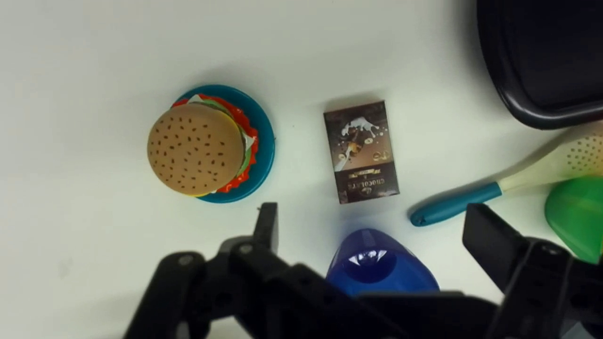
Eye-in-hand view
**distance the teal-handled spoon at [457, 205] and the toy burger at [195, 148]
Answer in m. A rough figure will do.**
0.21

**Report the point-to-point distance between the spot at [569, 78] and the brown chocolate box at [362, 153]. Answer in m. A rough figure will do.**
0.17

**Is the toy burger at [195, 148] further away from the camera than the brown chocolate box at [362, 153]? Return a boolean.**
False

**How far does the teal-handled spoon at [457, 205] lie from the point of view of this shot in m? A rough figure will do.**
0.28

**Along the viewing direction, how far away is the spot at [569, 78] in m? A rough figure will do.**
0.26

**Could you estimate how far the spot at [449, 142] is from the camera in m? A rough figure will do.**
0.28

